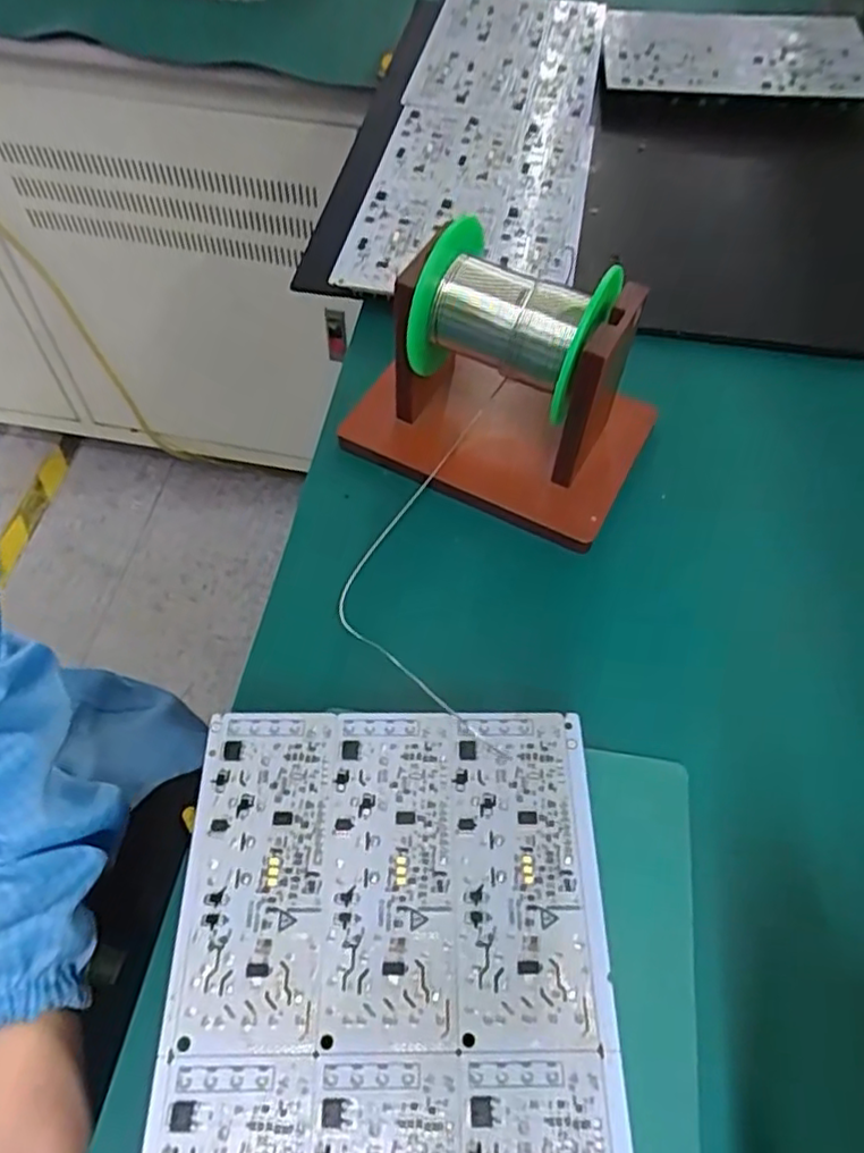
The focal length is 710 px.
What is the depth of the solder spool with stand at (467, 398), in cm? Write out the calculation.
Opposite edges: (394, 319), (655, 426)
Physical size ≈ 13.2 cm
Size in pixels = √((655 − 394)² + (426 − 319)²) = 282 px
Depth = focal length × physical size / size in pixels = 710 × 13.2 / 282 = 33.2 cm
